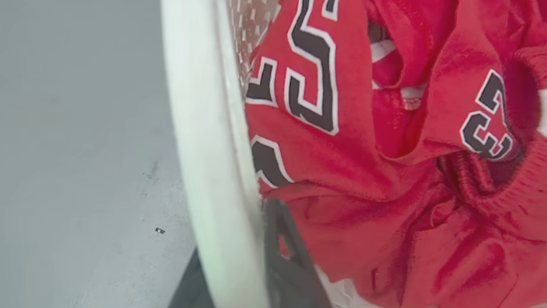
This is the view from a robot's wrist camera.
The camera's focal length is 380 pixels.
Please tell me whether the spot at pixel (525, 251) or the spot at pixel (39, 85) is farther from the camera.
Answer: the spot at pixel (39, 85)
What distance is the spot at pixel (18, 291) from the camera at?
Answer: approximately 15.2 in
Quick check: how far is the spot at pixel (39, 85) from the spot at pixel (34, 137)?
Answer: approximately 2.4 in
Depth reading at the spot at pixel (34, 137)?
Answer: approximately 16.5 in
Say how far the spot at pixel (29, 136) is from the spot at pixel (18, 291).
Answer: approximately 6.8 in
